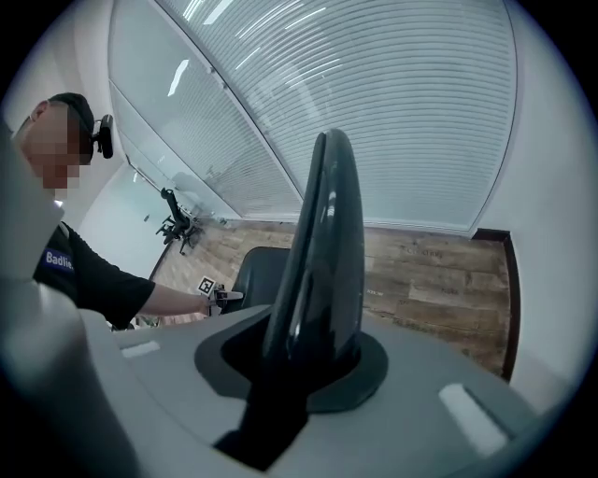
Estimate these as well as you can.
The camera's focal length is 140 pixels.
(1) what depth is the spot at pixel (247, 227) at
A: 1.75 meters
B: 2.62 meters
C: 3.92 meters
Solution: A
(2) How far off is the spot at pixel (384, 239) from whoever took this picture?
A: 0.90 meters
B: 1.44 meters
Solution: A
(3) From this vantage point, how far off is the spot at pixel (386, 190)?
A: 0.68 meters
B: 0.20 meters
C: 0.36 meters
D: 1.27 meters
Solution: A
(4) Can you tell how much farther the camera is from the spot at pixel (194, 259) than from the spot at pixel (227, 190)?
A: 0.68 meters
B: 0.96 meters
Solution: A
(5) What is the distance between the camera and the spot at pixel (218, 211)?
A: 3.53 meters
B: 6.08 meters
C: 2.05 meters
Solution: C
